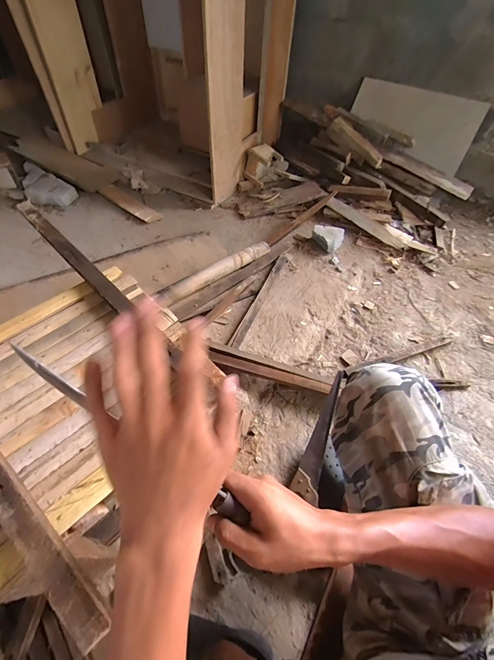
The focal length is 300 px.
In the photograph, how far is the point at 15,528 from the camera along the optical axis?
0.34 metres

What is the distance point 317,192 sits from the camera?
1470 mm

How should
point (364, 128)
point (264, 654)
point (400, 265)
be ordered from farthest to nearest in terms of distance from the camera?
1. point (364, 128)
2. point (400, 265)
3. point (264, 654)

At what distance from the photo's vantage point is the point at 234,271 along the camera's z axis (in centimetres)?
117.4

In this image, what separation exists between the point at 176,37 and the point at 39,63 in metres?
0.71

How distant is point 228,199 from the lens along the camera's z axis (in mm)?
1592

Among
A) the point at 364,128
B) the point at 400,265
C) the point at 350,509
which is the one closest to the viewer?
the point at 350,509

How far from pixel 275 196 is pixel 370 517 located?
1.42 metres

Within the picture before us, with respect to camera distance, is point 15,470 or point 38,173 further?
point 38,173

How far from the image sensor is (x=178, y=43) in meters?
1.65

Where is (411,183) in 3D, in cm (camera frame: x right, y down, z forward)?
(85.0, -75.6, 155.0)

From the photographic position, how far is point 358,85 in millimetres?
1495

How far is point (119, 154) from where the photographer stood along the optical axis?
1.61 m

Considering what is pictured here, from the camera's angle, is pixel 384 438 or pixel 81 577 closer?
pixel 81 577

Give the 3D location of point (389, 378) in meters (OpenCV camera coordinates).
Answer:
(0.206, 0.070, 0.431)

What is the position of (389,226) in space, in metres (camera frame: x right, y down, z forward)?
(0.674, -0.486, 1.414)

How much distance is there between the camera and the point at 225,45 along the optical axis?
108.4 centimetres

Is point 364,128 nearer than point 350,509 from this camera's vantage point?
No

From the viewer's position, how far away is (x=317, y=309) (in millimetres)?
1128

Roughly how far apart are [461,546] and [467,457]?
0.72 meters

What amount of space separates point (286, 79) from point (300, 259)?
3.403 ft

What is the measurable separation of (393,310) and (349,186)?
0.71 meters

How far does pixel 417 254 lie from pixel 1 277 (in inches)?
68.86
